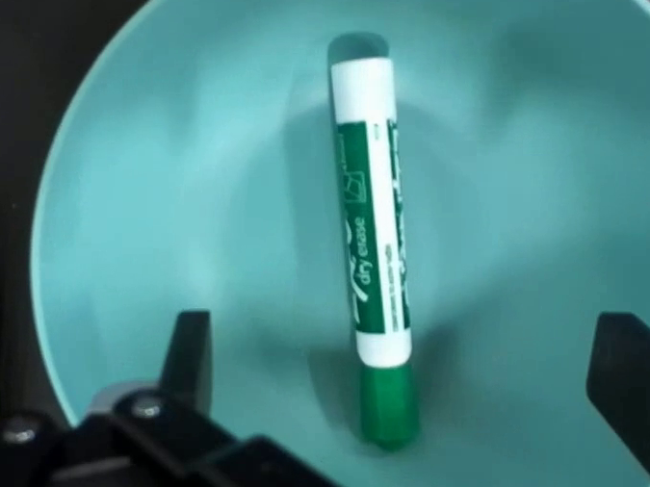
The slim green-and-white plastic marker seen at [374, 218] has a depth from the camera of 21 centimeters.
The camera depth at pixel [6, 153] is 22 centimeters.
Comparing pixel [198, 427] with pixel [17, 374], the object at greater depth is pixel [17, 374].
